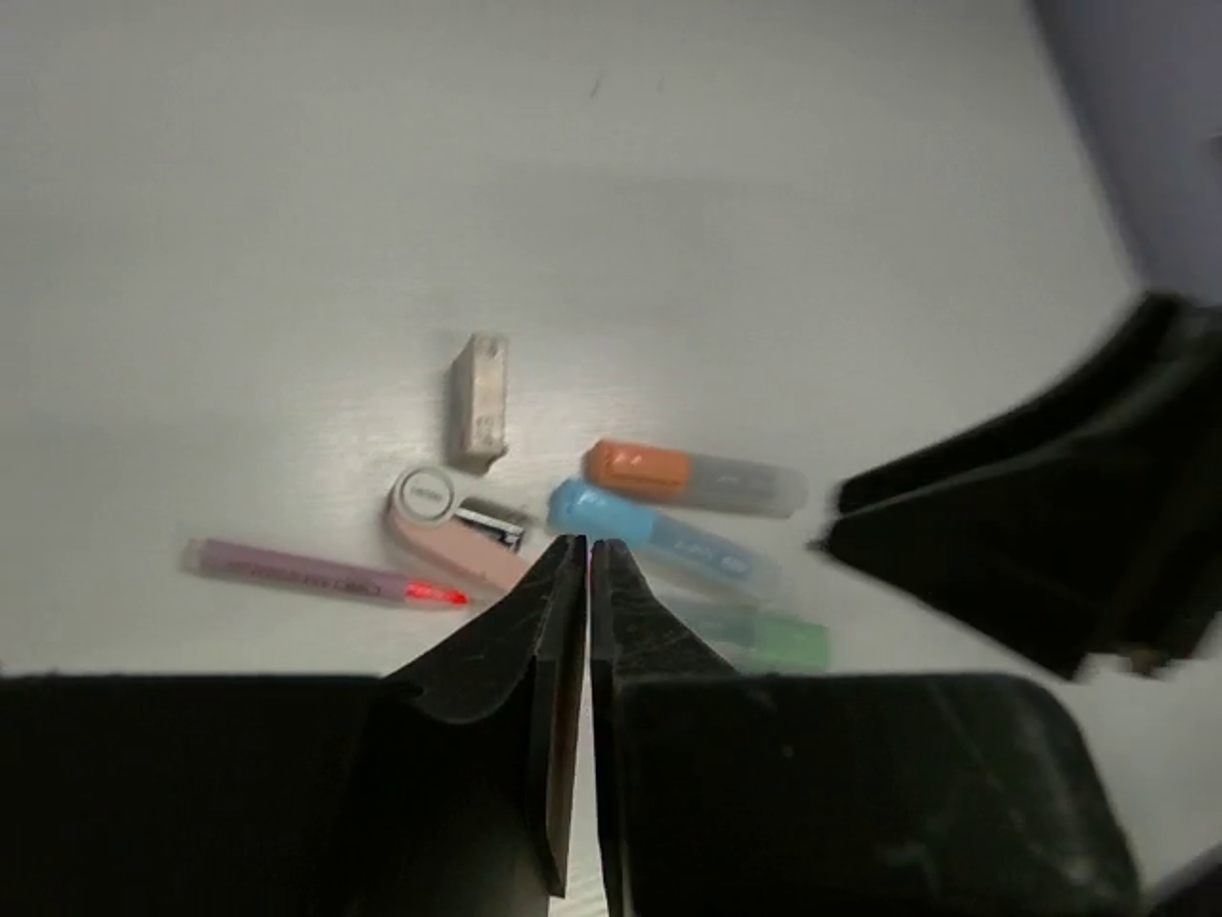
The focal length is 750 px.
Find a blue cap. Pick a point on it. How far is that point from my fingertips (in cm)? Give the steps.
Where the fingertips would meet: pixel (587, 551), depth ≈ 14.9 cm
Blue cap: pixel (587, 511), depth ≈ 34.7 cm
Ahead = object depth - fingertip depth = 34.7 - 14.9 = 19.8 cm
Right of the fingertips ≈ -0.8 cm
Down from the fingertips ≈ 0.3 cm
Distance = √(ahead² + right² + down²) = √(19.8² + (-0.8)² + 0.3²) = 19.8 cm
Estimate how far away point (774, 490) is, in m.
0.416
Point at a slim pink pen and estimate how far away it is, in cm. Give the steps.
Location: (218, 558)
Opposite edges: (192, 553), (469, 600)
Apparent size = √((469 - 192)² + (600 - 553)²) = 281 px
Physical size ≈ 10.8 cm
Distance = focal length × physical size / apparent size = 750 × 10.8 / 281 = 28.8 cm
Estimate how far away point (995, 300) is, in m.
0.569
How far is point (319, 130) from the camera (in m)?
0.362
